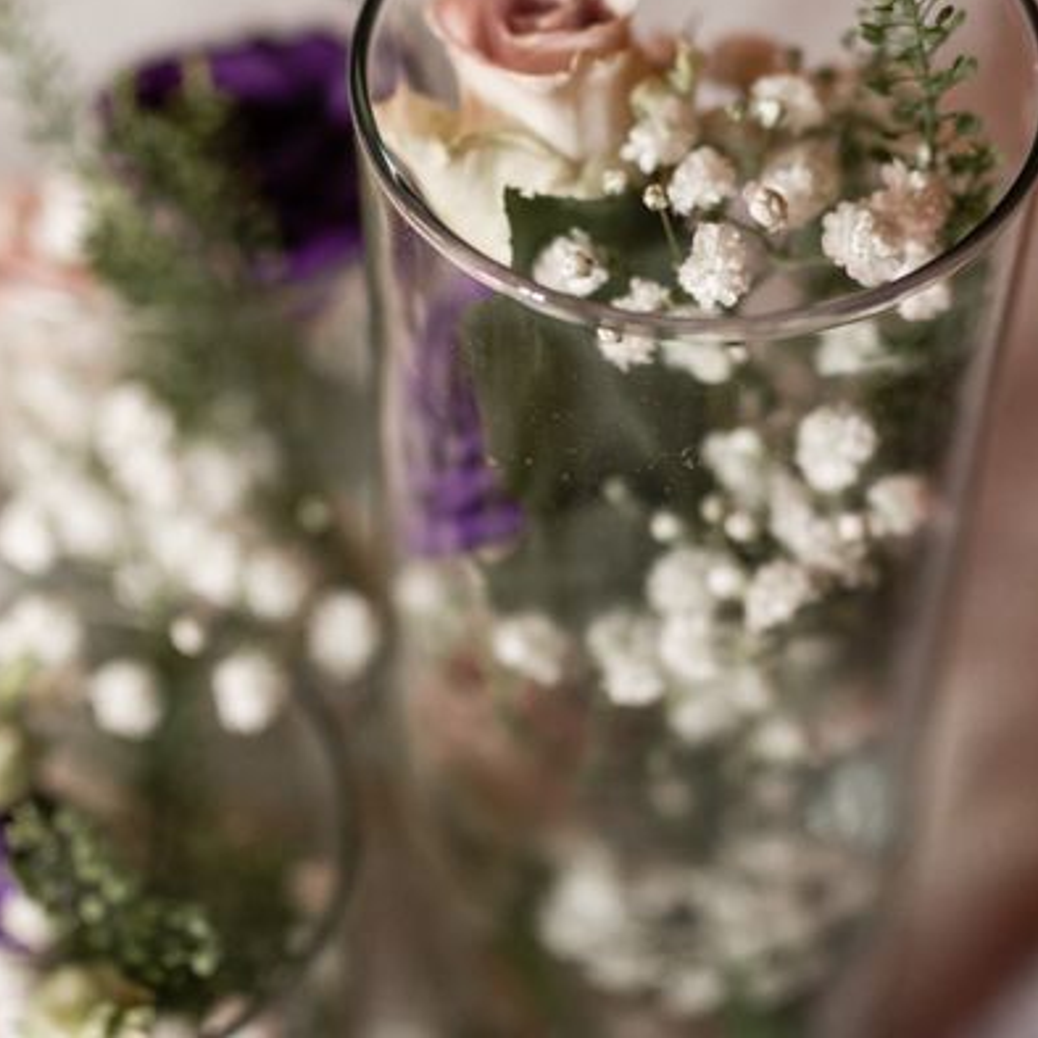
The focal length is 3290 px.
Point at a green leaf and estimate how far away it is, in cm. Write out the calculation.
Location: (578, 412)
Edges: (464, 349), (699, 480)
Span in pixels = √((699 − 464)² + (480 − 349)²) = 269 px
Physical span ≈ 3.4 cm
Depth = focal length × physical span / span in pixels = 3290 × 3.4 / 269 = 41.6 cm
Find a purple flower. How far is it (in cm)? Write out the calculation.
Location: (449, 441)
Edges: (443, 285), (457, 551)
Span in pixels = √((457 − 443)² + (551 − 285)²) = 266 px
Physical span ≈ 3.6 cm
Depth = focal length × physical span / span in pixels = 3290 × 3.6 / 266 = 44.5 cm
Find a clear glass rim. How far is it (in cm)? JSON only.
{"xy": [696, 322], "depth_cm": 39.6}
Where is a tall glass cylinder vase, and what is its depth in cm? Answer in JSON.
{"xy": [681, 407], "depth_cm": 41.6}
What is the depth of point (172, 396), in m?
0.523
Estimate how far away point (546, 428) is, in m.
0.423
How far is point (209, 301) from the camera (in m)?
0.513
